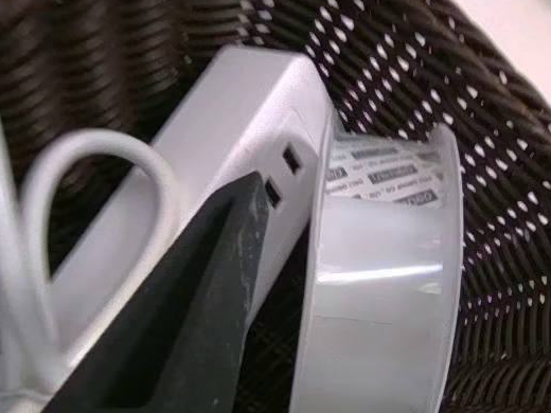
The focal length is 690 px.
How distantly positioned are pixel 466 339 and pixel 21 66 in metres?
0.17

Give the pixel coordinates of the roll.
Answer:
(373,335)

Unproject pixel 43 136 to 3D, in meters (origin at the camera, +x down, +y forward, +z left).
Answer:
(-0.021, 0.224, 0.067)

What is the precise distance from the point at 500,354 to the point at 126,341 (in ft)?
0.54

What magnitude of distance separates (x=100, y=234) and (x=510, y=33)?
256mm

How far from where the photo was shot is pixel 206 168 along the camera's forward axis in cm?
20.3

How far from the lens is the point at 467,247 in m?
0.24

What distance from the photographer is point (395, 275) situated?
6.45 inches

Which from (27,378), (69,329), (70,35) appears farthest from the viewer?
(70,35)

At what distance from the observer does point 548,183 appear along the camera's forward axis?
0.667 ft

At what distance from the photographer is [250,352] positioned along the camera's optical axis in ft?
0.83

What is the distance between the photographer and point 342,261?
0.17 m

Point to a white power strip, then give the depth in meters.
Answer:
[230, 117], 0.213 meters

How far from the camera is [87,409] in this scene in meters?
0.08

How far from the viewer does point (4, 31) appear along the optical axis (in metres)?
0.19

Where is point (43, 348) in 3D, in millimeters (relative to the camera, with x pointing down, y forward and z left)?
(31, 160, 48)

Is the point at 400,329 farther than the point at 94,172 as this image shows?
No

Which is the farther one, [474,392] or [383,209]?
[474,392]

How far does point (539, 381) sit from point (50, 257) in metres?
0.17
